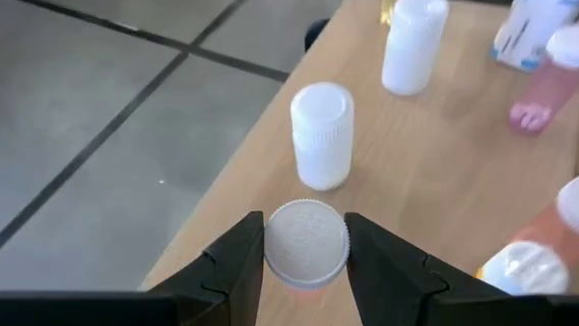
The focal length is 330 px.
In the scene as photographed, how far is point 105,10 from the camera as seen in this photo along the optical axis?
229.2 cm

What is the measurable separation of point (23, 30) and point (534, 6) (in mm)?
3011

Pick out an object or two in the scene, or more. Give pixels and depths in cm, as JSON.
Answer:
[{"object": "white bottle", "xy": [322, 135], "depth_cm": 16.5}, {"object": "white-capped bottle", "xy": [306, 244], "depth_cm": 9.9}]

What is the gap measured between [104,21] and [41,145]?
1063mm

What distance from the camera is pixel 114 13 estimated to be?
2252 mm

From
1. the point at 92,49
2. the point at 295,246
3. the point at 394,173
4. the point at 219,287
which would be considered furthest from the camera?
the point at 92,49

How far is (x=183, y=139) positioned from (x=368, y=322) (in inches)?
61.36

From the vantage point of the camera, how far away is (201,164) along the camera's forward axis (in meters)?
1.454

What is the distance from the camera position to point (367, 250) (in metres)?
0.084

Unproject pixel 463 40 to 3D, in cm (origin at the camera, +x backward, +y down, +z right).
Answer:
(-26.7, -9.8, 13.9)

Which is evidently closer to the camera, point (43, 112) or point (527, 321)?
point (527, 321)

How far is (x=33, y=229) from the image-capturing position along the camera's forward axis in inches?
53.58

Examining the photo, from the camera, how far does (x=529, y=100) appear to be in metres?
0.202

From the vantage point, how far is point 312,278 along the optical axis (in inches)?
3.71

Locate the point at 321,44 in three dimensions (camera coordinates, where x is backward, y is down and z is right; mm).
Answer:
(-288, -103, 27)

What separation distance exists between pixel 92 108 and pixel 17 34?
1.155m

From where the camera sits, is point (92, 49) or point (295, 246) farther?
point (92, 49)

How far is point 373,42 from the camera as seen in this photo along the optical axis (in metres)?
0.281
